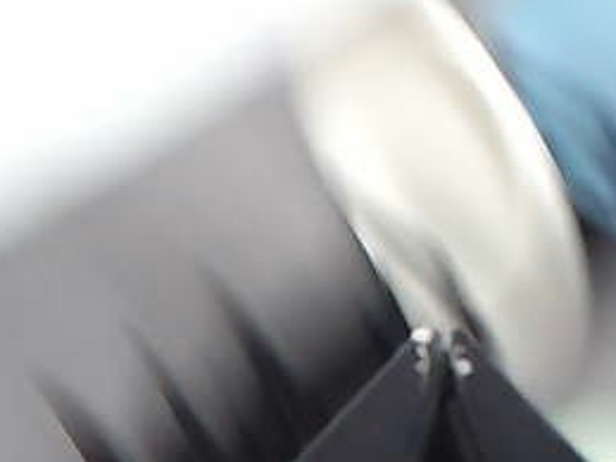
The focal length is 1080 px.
Is the surface at (177, 229) nearer to the point the photo was taken from than the rack at (174, 422)?
1. No
2. Yes
1
Is the surface at (65, 372) nearer to the point the photo was taken from than the surface at (576, 379)?
1. No
2. Yes
1
Is the surface at (205, 177) nearer to the point the photo was taken from than the surface at (103, 441)?
1. No
2. Yes
1
Is the surface at (415, 446) nearer to the point the photo was taken from than the surface at (151, 205)?
1. Yes
2. No
1
how far apart the surface at (205, 177) and the surface at (151, 205)
1. 45 mm
2. 100 mm
3. 30 mm
4. 67 mm
1
